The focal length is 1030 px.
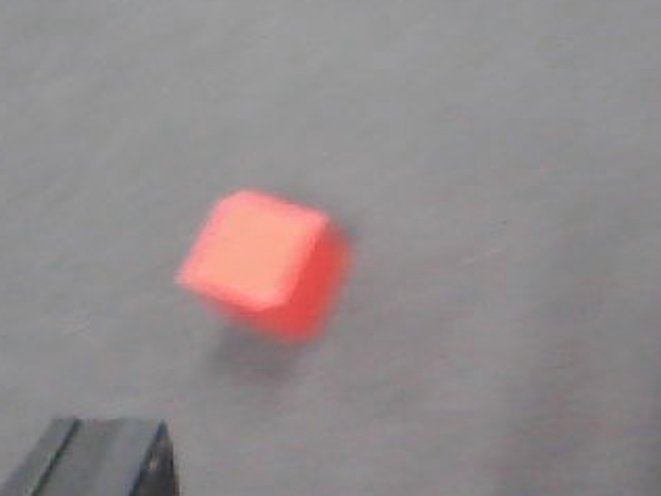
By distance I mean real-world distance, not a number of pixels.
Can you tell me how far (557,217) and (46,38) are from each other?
24.0 centimetres

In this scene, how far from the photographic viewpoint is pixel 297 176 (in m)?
0.400

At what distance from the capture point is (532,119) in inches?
15.05

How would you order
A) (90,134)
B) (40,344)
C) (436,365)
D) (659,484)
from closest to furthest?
1. (659,484)
2. (436,365)
3. (40,344)
4. (90,134)

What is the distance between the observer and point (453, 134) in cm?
38.9

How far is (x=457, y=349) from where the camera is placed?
0.353 metres

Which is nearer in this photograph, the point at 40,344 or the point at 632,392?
the point at 632,392

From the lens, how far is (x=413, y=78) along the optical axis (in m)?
0.405

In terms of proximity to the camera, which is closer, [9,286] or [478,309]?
[478,309]

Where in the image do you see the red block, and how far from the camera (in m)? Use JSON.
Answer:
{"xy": [263, 261], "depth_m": 0.347}

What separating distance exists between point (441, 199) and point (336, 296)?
2.07 inches

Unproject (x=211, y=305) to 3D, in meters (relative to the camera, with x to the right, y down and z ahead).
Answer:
(-0.043, 0.021, 0.385)

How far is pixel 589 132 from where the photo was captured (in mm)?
374

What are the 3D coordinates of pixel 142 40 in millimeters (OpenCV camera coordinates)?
(-79, -89, 448)

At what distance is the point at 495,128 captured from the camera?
1.264ft

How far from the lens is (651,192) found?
1.172 feet

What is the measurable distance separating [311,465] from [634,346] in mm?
114

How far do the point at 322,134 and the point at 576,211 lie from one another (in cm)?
10.5
